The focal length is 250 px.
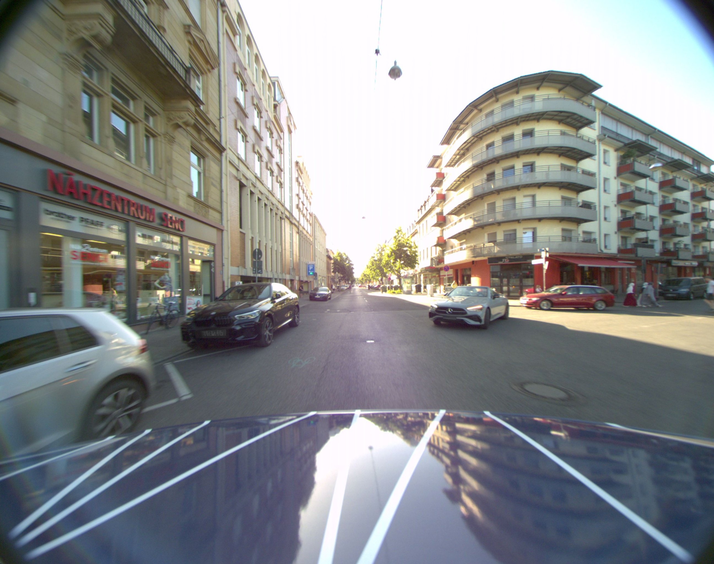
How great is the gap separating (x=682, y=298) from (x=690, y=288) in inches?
61.2

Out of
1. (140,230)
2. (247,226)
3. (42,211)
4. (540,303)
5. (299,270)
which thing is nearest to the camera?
(42,211)

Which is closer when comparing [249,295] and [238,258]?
[249,295]

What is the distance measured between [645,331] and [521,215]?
14.8 metres

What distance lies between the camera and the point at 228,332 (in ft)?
20.5

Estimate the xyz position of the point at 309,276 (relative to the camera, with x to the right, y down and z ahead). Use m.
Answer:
(-7.31, -1.29, 37.29)

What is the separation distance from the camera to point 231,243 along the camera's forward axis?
14.1 m

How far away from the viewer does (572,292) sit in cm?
1366

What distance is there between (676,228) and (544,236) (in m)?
22.5

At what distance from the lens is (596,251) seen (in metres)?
21.3

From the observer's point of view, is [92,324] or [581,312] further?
[581,312]

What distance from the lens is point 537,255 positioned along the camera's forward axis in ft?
70.2

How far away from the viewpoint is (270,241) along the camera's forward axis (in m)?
20.1

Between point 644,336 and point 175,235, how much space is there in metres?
15.9

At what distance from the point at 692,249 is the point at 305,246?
54662mm

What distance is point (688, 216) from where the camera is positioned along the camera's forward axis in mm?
33671

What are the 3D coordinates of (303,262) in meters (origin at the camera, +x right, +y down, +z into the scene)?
(-7.22, -2.88, 32.66)

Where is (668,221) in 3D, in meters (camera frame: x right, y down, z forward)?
(38.56, -7.87, 31.12)

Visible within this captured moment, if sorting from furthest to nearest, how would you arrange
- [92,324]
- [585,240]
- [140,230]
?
[585,240]
[140,230]
[92,324]

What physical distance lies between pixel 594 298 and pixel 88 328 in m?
19.2

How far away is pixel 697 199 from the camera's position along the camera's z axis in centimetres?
3442

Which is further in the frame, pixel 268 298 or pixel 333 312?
pixel 333 312

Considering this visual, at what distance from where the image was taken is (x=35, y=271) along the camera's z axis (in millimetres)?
5439
